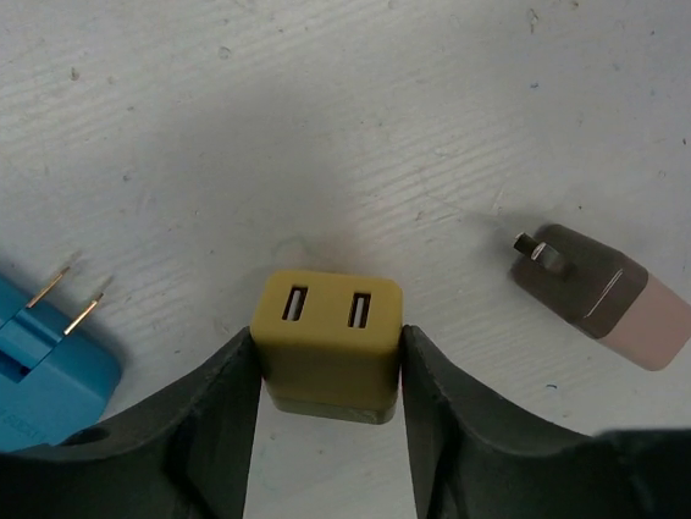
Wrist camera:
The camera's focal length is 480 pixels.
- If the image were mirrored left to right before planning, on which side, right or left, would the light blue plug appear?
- right
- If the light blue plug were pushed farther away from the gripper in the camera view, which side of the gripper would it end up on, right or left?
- left
